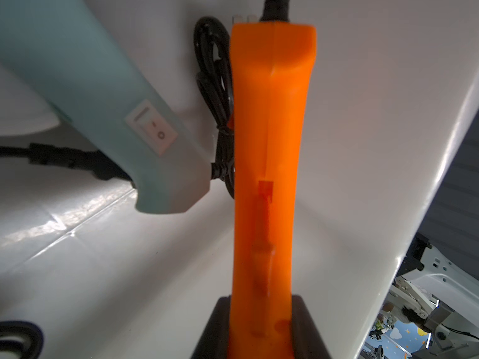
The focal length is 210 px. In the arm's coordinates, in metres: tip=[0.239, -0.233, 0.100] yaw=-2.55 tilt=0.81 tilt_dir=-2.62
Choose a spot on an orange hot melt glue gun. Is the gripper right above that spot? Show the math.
Orange hot melt glue gun: pixel (260, 337)
Where the gripper would land: (169, 222)
Error right in the picture ≈ -0.016 m (measured parallel to the ground, though from here the point appears right of the landing spot)
Error up in the picture ≈ 0.021 m (measured parallel to the ground, though from here the point appears below the landing spot)
Picture right, in the arm's axes = (cos(yaw), sin(yaw)) = (cos(-2.55), sin(-2.55)) = (-0.830, -0.558)
Picture up, in the arm's axes = (-sin(yaw), cos(yaw)) = (0.558, -0.830)
Move = error right × picture right + error up × picture up = -0.016 × (-0.830, -0.558) + 0.021 × (0.558, -0.830) = (0.025, -0.009) m
New position = tip + move = (0.239, -0.233) + (0.025, -0.009) = (0.264, -0.242) m
Length of the move = √(0.025² + (-0.009)²) = 0.027 m
Lined up (within 0.02 m)? 0.027 ≥ 0.02, so no
